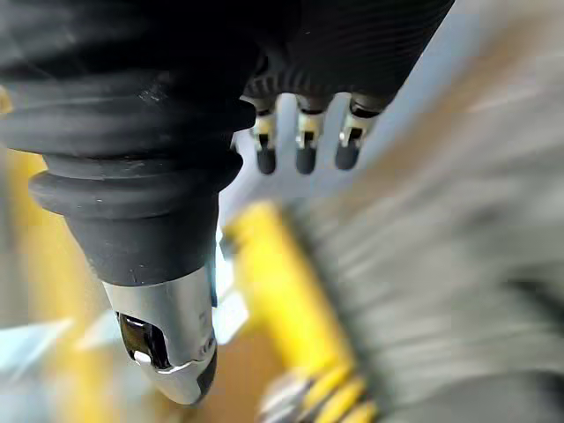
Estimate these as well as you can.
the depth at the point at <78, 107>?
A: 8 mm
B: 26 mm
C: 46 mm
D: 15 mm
C: 46 mm
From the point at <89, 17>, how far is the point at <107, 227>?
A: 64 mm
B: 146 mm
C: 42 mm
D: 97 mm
C: 42 mm
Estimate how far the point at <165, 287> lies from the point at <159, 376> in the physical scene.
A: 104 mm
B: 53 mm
B: 53 mm
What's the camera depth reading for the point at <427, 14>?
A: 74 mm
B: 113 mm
A: 74 mm
